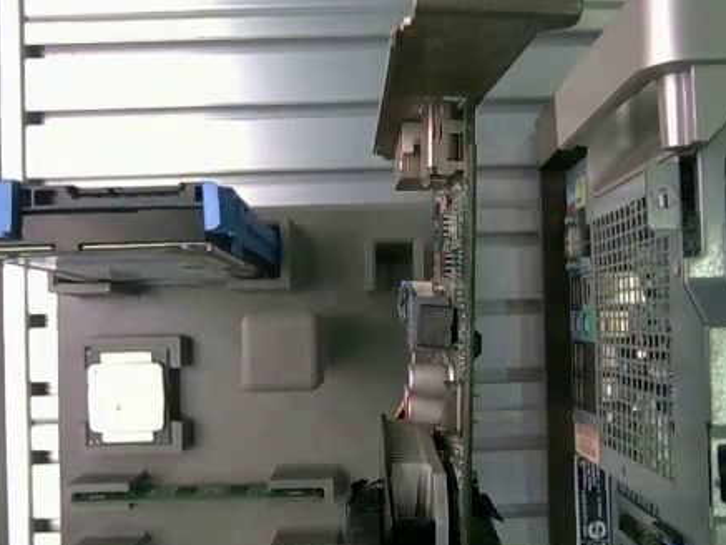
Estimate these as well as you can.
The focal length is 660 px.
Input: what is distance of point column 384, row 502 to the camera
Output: 0.131 metres
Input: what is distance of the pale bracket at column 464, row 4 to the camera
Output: 0.094 metres
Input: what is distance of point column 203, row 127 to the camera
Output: 0.396 metres
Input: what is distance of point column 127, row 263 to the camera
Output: 0.268 metres
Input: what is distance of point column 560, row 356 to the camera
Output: 0.360 metres
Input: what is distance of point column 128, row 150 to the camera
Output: 0.397 metres
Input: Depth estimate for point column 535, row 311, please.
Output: 0.380 metres
